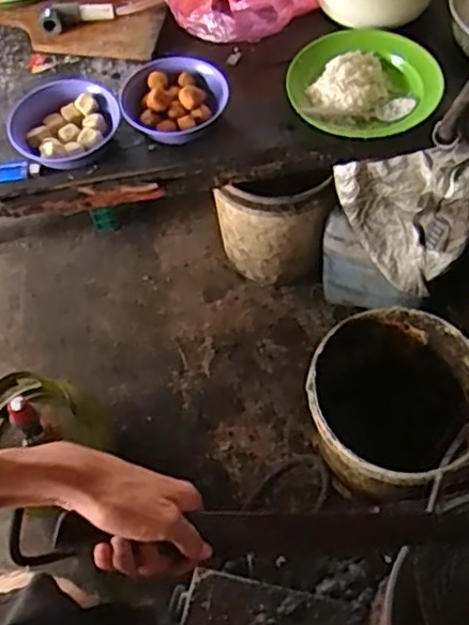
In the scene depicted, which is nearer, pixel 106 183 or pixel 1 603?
pixel 1 603

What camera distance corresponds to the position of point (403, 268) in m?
1.373

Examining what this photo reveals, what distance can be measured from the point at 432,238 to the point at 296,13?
506 millimetres

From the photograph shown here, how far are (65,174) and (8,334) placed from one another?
33.12 inches

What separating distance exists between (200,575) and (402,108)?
26.63 inches

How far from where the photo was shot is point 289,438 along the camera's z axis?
1.512 metres

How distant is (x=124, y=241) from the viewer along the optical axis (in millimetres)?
1807

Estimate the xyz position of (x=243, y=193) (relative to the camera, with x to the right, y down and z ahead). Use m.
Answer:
(0.019, -0.245, 1.388)

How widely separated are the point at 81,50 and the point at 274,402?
2.850 ft

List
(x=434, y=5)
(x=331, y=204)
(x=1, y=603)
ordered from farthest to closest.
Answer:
(x=331, y=204), (x=434, y=5), (x=1, y=603)

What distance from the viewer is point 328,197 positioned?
4.579ft

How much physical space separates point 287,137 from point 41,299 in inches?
38.53

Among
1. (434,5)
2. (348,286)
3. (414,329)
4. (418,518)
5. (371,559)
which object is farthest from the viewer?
(348,286)

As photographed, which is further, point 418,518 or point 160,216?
point 160,216

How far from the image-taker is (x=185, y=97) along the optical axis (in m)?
0.941

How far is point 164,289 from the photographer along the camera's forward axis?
1729mm

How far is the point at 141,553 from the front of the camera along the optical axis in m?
0.525

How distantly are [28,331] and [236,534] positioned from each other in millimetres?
1211

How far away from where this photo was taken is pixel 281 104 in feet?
3.191

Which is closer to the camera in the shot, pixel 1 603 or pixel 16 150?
pixel 1 603

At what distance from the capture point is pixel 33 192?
3.094 ft

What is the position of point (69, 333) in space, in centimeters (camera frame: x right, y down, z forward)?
(-40.1, 5.0, 167.0)

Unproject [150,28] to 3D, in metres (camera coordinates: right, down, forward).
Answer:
(-0.134, -0.453, 1.076)
